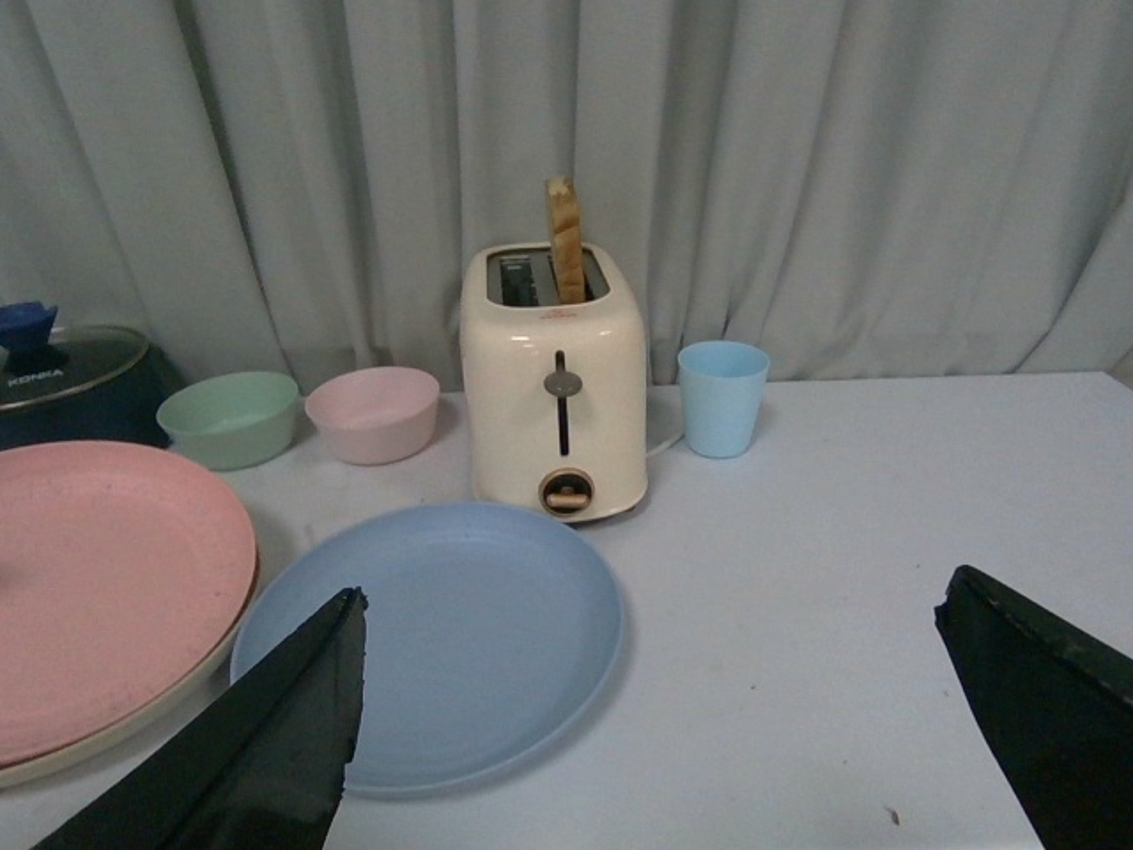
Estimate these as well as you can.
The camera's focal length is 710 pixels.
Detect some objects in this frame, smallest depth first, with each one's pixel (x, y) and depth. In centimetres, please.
- blue plate: [491, 629]; 44.4 cm
- cream toaster: [554, 390]; 45.3 cm
- bread slice: [563, 211]; 49.7 cm
- pink plate: [126, 567]; 49.8 cm
- light blue cup: [721, 381]; 57.7 cm
- dark blue pot: [110, 383]; 58.8 cm
- gray curtain: [864, 188]; 62.0 cm
- green bowl: [238, 420]; 67.6 cm
- pink bowl: [381, 415]; 67.8 cm

